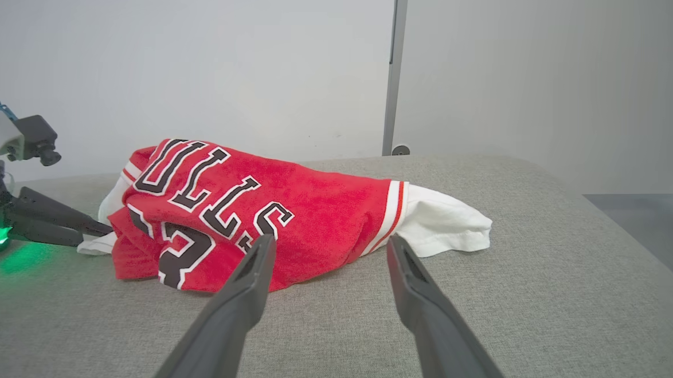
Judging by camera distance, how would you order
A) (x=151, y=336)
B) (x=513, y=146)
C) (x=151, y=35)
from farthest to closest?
1. (x=513, y=146)
2. (x=151, y=35)
3. (x=151, y=336)

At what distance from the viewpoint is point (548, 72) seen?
590 millimetres

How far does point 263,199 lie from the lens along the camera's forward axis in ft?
0.720

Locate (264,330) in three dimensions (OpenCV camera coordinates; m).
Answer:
(-0.052, 0.102, 0.200)

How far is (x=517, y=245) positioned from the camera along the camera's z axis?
0.898ft

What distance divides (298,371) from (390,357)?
2.42 inches

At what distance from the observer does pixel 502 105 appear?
0.627 m

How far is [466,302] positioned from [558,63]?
23.99 inches

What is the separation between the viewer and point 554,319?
21.1 centimetres

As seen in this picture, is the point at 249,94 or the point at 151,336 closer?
the point at 151,336

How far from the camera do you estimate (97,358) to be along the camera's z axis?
0.182m

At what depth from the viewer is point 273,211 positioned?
0.214 m

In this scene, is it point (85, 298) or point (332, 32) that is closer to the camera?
point (85, 298)

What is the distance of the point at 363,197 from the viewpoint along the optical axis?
0.762ft

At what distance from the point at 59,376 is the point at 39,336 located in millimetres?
46

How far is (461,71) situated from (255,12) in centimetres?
41.1

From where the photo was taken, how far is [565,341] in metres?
0.197

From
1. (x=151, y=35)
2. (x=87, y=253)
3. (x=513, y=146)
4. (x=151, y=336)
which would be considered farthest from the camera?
(x=513, y=146)

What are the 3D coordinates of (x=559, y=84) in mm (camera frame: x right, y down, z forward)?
(472, -222, 605)

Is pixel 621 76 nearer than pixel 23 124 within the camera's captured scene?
No

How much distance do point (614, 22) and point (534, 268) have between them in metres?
0.606

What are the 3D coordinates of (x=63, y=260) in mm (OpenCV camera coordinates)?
(-265, 69, 254)
